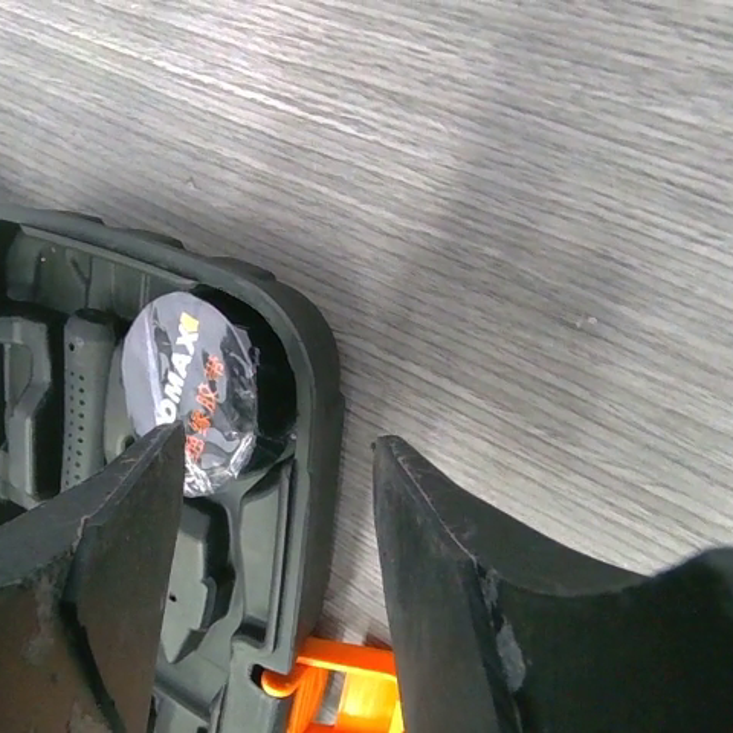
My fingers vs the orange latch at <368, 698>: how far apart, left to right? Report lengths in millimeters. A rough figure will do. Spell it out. Right: twenty-seven millimetres.
